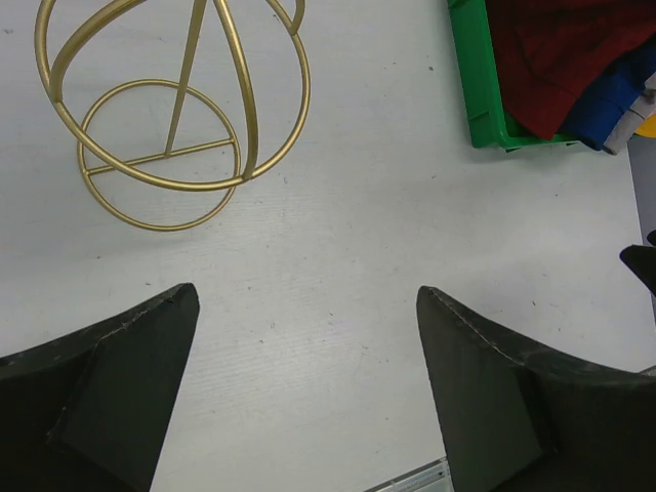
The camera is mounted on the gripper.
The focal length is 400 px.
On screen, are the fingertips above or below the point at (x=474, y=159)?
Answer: Below.
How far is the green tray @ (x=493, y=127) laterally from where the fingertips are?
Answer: Right by 21.2 centimeters.
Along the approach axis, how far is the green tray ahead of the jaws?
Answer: Roughly 33.9 centimeters.
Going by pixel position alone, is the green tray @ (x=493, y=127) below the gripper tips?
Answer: No.
